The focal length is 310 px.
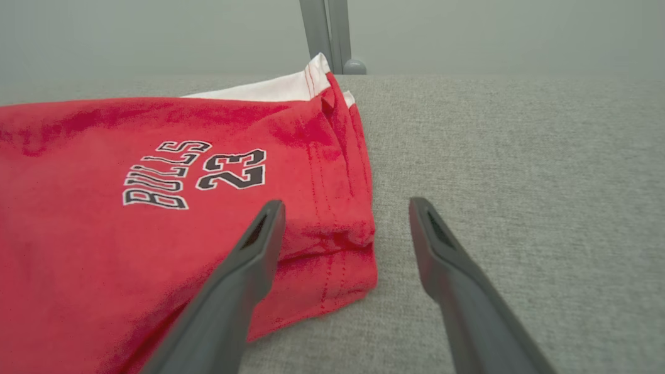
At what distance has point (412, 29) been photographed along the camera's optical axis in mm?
470

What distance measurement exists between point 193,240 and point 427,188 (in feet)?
0.352

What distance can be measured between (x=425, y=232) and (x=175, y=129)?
0.152 metres

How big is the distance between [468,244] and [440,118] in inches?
3.65

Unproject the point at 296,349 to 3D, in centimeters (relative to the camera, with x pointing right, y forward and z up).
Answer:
(-1.3, 11.0, -5.7)

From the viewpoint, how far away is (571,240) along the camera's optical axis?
0.126m

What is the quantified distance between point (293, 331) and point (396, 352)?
3.7 cm

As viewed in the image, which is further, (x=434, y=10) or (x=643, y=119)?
(x=434, y=10)

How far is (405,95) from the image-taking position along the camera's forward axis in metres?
0.218

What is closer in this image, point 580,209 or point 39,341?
point 39,341

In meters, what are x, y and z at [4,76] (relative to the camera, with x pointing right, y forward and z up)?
(-0.826, 0.749, 0.279)

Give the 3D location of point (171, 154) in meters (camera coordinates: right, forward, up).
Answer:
(-0.083, 0.162, 0.017)

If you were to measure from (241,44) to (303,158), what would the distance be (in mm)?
483

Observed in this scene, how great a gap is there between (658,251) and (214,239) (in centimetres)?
17.6

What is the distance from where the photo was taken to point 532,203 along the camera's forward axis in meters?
0.141

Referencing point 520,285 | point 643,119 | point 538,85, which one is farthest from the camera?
point 538,85

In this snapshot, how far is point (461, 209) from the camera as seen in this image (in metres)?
0.143

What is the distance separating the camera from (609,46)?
1.383ft

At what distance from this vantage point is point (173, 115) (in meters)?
0.179

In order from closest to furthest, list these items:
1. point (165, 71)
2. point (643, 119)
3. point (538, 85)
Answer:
point (643, 119) < point (538, 85) < point (165, 71)

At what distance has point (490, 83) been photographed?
8.61 inches

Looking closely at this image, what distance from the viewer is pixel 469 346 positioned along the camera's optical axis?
0.211ft

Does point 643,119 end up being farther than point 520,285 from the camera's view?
Yes
